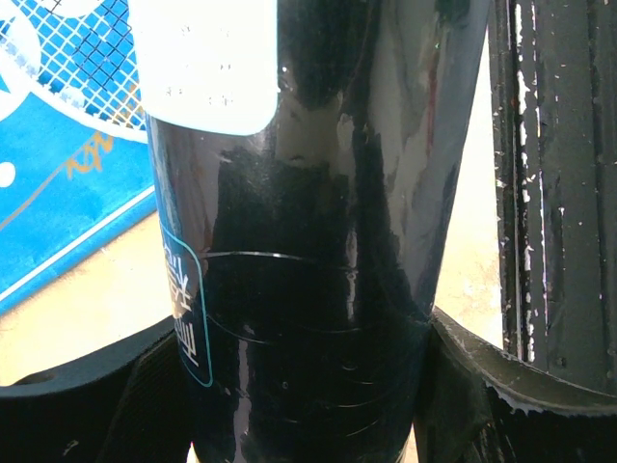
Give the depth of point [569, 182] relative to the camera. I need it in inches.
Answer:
It's about 8.7 in away.
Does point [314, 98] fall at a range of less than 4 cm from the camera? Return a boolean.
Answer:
false
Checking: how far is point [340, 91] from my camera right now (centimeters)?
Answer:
Around 6.8 cm.
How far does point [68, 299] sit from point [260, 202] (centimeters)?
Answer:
24.5 cm
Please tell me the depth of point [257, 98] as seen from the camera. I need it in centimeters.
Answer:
It's roughly 6.9 cm from the lens.
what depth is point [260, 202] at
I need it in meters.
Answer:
Depth: 0.074 m.
